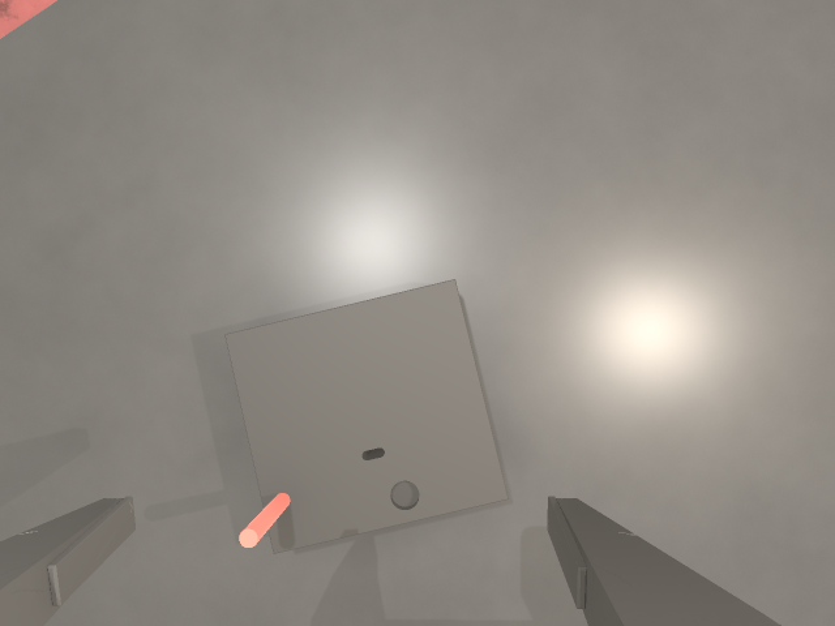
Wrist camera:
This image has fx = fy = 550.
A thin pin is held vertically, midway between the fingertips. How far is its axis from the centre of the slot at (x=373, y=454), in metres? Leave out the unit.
0.03
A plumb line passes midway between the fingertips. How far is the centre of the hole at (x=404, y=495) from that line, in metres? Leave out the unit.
0.05
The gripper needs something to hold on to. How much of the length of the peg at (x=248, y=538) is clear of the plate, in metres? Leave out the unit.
0.06
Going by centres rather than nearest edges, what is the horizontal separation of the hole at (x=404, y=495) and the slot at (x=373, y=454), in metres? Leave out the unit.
0.03
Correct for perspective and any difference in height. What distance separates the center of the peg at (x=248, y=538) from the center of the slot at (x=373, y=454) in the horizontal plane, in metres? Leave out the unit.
0.06
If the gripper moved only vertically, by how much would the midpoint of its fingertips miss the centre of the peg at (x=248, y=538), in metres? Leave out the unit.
0.09
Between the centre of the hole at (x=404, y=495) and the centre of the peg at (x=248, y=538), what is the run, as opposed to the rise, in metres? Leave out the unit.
0.07
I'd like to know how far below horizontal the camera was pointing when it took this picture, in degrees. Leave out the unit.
87
